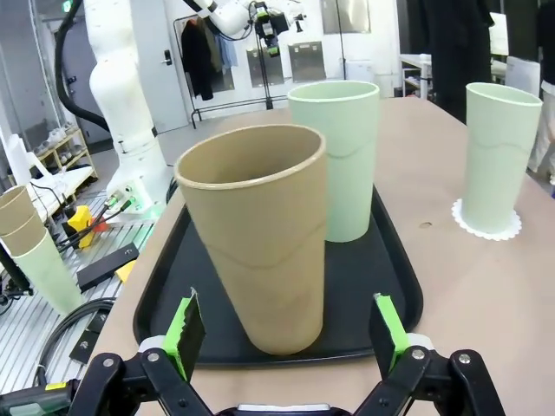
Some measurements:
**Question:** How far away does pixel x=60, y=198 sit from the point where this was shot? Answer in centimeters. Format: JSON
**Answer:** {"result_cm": 81.7}

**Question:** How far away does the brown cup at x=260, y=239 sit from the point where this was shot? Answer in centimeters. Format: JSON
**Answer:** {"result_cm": 15.9}

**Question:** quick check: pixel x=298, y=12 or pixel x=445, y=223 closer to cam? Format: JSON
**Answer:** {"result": "pixel x=445, y=223"}

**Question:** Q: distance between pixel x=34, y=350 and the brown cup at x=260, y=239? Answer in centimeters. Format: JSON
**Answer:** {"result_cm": 56.0}

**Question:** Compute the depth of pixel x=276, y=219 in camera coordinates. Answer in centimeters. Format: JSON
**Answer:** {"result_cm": 15.3}

